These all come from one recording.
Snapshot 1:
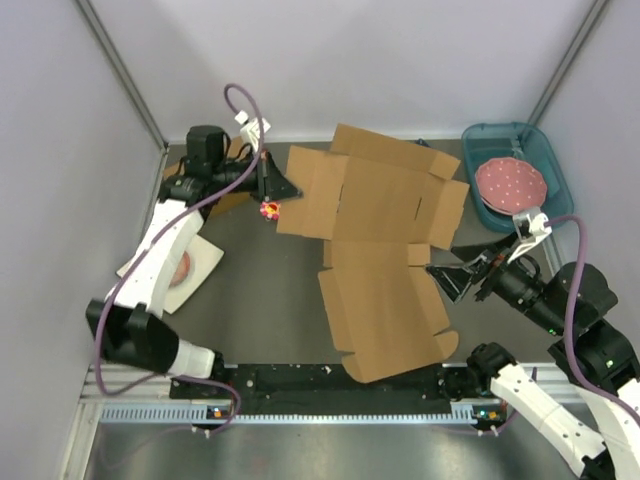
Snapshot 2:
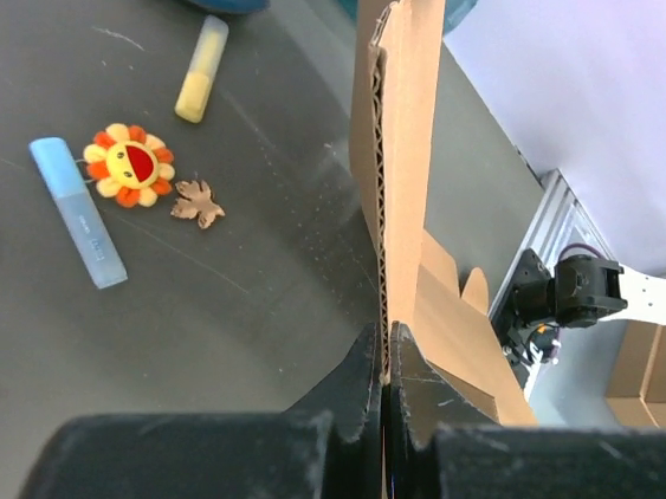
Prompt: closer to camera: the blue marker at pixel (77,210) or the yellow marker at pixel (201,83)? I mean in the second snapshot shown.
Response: The blue marker.

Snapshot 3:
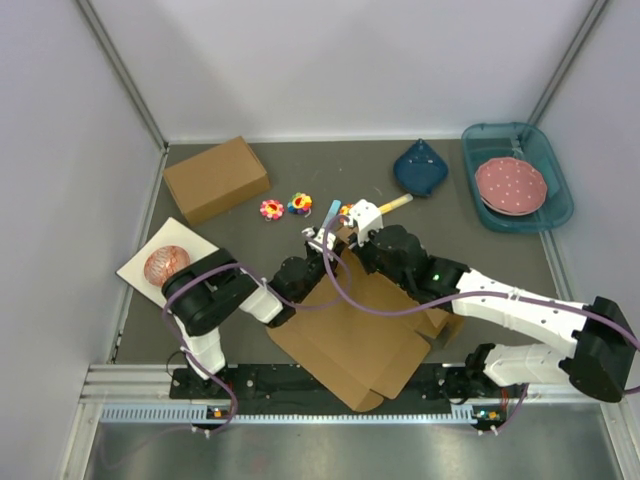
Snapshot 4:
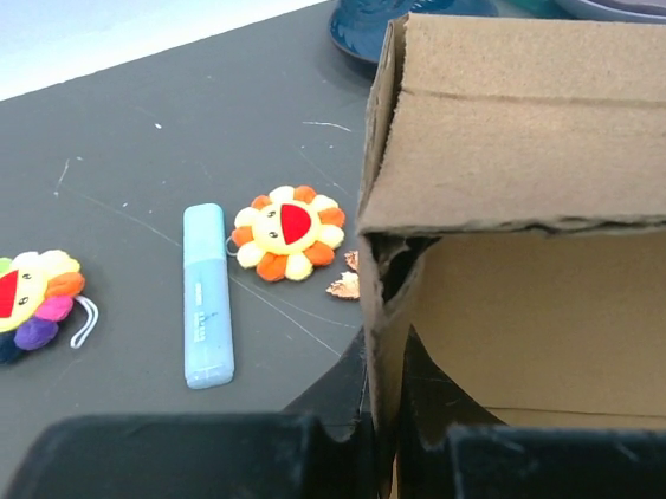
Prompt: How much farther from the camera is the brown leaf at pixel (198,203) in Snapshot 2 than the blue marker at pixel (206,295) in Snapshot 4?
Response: 0.168 meters.

